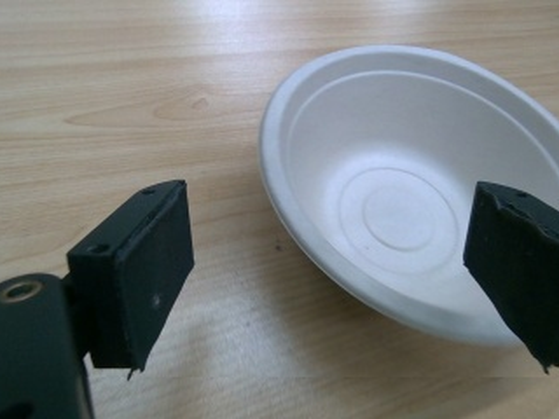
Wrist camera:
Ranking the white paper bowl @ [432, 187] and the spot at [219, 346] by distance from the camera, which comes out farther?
white paper bowl @ [432, 187]
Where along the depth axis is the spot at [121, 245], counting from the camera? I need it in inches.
2.8
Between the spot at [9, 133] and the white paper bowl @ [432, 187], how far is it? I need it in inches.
7.7
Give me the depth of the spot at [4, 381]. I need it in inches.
2.0
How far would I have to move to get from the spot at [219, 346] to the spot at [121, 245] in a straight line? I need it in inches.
3.1
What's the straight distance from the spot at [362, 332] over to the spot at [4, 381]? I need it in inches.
4.6
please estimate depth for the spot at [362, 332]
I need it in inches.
5.6
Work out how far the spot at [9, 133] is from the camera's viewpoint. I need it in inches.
6.9
